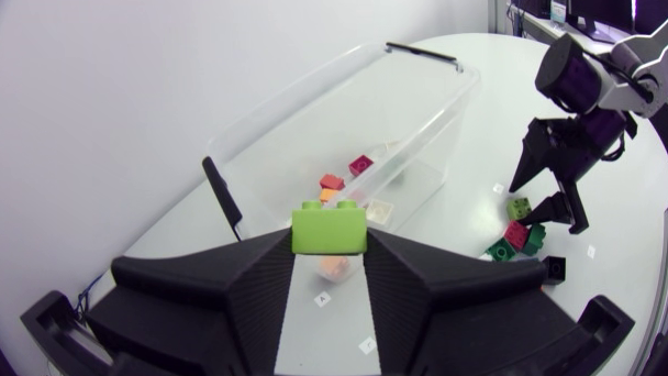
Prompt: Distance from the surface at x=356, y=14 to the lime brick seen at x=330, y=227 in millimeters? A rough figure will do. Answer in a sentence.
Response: It's about 641mm.

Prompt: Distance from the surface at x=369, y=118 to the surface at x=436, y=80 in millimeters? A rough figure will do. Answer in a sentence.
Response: It's about 136mm.

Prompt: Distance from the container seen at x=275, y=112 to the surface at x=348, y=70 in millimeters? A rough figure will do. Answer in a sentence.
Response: It's about 121mm.

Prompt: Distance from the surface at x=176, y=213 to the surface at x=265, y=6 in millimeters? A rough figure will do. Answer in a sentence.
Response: It's about 481mm.

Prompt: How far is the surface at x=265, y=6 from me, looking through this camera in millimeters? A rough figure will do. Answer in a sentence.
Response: That's 394mm.

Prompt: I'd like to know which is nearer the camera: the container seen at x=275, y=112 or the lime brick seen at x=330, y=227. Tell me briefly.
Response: The lime brick, it seems.

